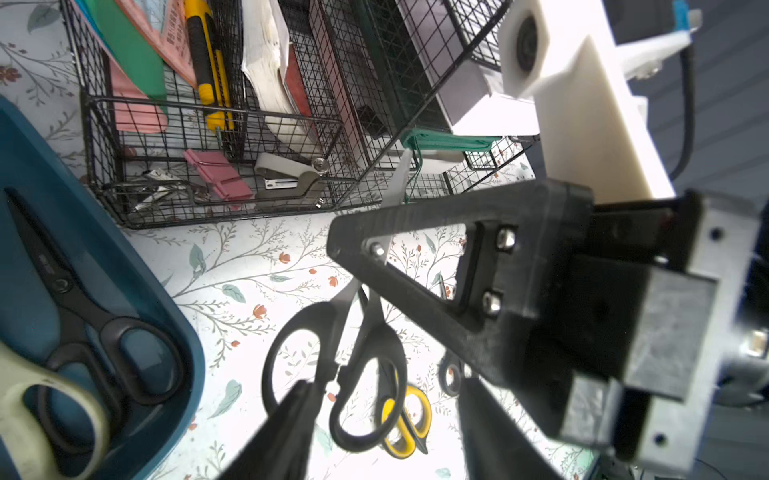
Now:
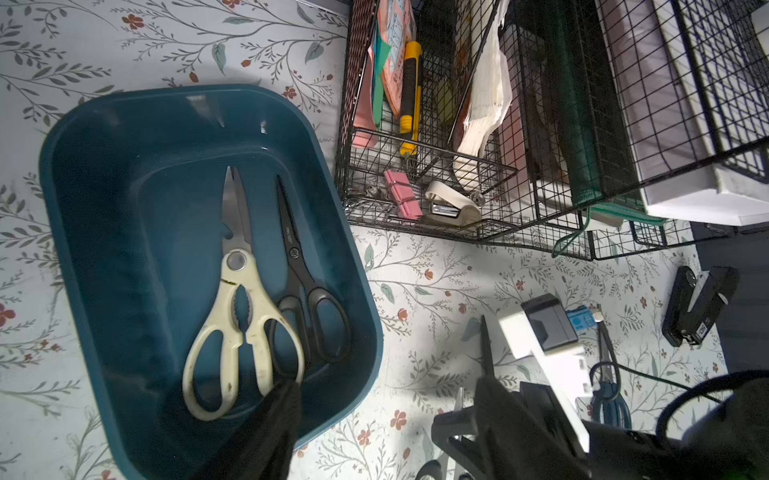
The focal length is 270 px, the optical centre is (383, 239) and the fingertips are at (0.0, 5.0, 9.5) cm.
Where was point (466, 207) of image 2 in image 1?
[304, 174]
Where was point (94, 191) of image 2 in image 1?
out of view
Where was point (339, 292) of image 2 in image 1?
[155, 313]
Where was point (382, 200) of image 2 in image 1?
[188, 187]
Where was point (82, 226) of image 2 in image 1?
out of view
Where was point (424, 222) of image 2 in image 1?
[255, 201]
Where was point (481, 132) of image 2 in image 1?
[271, 80]
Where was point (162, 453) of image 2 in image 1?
out of view
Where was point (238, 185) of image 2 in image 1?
out of view
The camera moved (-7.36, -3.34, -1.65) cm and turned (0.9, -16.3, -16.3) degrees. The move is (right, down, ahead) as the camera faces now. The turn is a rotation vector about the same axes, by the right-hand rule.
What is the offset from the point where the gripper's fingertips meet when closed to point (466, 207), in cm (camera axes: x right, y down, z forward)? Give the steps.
Match in image 1: (304, 174)
Lens distortion: small
Without the rotation = (304, 174) rotated by (-0.9, 16.3, 16.3) degrees = (402, 172)
Disparity in x = 402 − 466 = -64 px
Pixels from centre = 402 − 383 = 19 px
Depth = (focal length × move right − pixels from centre × move ahead) ÷ disparity = (270 × (-7.36) − 19 × (-1.65)) ÷ (-64) = (-1987.2 − (-31.35)) ÷ (-64) = -1955.85 ÷ (-64) = 30.6 cm
Right of the camera ≈ 9.4 cm
Down from the camera ≈ -3.4 cm
From the fingertips = (right, down, depth) − fingertips = (9.4, -3.4, 30.6) − (0.0, 5.0, 9.5) = (9.4, -8.4, 21.1) cm
Between the fingers? no
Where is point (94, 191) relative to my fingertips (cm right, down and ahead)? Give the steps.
Match in image 1: out of view, so can't triangulate
Estimated depth ≈ 18.7 cm
Right of the camera ≈ -20.2 cm
Down from the camera ≈ -3.1 cm
From the fingertips = (right, down, depth) − fingertips = (-20.2, -3.1, 18.7) − (0.0, 5.0, 9.5) = (-20.2, -8.1, 9.2) cm
Between the fingers? no
